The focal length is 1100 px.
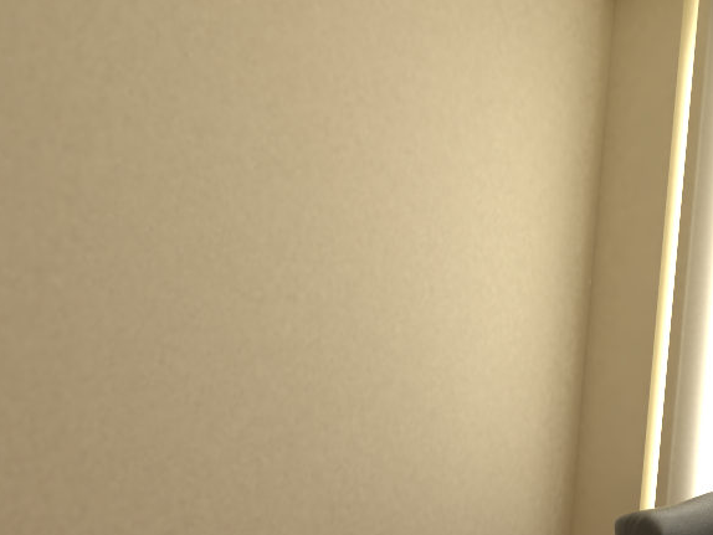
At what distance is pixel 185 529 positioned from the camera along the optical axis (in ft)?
11.7

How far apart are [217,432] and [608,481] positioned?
195 centimetres

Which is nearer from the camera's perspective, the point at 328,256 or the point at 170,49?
the point at 170,49

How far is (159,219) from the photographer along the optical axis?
11.2 ft

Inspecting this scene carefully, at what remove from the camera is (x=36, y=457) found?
3201 millimetres

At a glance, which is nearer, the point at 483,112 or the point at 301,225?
the point at 301,225

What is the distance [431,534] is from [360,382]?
75 cm

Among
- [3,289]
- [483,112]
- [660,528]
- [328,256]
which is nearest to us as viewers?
[3,289]

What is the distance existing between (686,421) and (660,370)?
0.28 m

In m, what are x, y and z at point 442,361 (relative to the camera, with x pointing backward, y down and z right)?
(-4.29, 0.37, 0.34)

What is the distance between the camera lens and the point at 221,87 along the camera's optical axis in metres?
3.54

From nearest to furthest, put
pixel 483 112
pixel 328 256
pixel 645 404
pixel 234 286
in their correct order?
pixel 234 286 < pixel 328 256 < pixel 483 112 < pixel 645 404

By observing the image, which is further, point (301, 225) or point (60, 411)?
point (301, 225)

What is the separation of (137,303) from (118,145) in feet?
1.58

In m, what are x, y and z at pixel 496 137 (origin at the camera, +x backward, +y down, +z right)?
(-4.40, -0.52, 0.56)

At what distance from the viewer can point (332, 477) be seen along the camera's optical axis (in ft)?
13.0

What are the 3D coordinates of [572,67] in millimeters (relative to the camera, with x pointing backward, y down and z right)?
(-4679, -842, 909)

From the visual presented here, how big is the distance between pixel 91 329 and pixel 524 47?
2173mm

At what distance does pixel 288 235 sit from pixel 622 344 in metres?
1.74

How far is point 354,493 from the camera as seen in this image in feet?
13.2

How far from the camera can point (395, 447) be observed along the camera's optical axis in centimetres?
415

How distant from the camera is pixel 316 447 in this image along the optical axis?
3892mm

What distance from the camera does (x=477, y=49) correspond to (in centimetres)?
430
